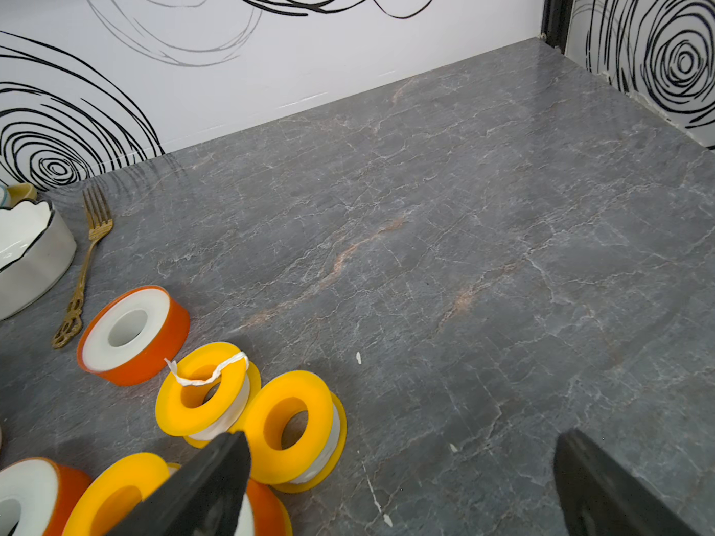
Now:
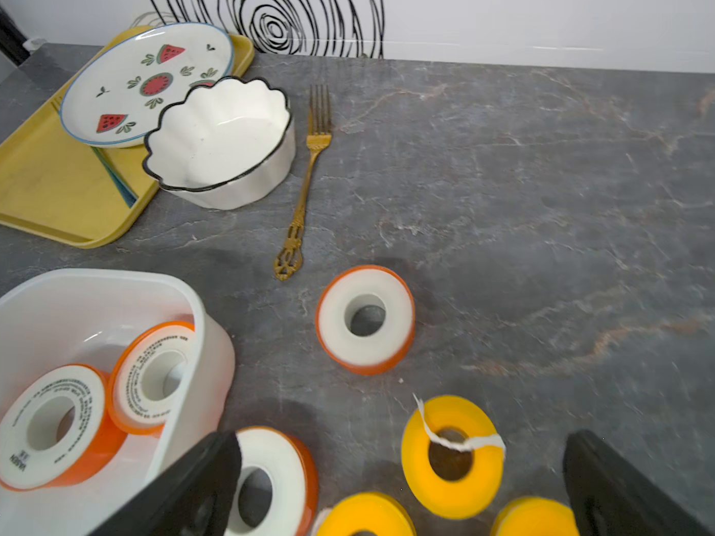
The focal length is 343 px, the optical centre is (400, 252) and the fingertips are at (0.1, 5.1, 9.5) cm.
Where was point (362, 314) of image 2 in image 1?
[130, 330]
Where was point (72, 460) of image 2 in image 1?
out of view
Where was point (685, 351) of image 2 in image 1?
[395, 239]
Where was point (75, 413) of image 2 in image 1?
out of view
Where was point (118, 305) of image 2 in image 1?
out of view
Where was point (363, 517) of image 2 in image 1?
[121, 478]
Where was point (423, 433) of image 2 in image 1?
[176, 383]
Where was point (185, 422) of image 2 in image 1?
out of view
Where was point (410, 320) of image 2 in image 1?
[168, 311]
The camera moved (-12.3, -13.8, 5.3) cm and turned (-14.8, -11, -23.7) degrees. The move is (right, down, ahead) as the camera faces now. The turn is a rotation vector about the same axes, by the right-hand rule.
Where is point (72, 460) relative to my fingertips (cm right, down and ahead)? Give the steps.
Match in image 1: out of view, so can't triangulate
Estimated depth ≈ 21.1 cm
Right of the camera ≈ -20.2 cm
Down from the camera ≈ 11.9 cm
Offset = (right, down, depth) − fingertips = (-20.2, 11.9, 21.1) − (0.1, 5.1, 9.5) = (-20.3, 6.8, 11.6) cm
Between the fingers? no
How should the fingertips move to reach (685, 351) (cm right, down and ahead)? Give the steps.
Match in image 1: (395, 239)
Lens distortion: small
Without the rotation = (395, 239) rotated by (14.8, 11, 23.7) degrees = (486, 162)
Parallax in x = 486 − 685 = -199 px
Pixels from centre = 486 − 400 = 86 px
Depth = (focal length × move right − pixels from centre × move ahead) / parallax = (343 × (-12.3) − 86 × 5.3) / (-199) = (-4218.9 − 455.8) / (-199) = -4674.7 / (-199) = 23.5 cm
Right of the camera ≈ 19.6 cm
Down from the camera ≈ 6.3 cm
Offset = (right, down, depth) − fingertips = (19.6, 6.3, 23.5) − (0.1, 5.1, 9.5) = (19.5, 1.2, 14.0) cm
Between the fingers? no
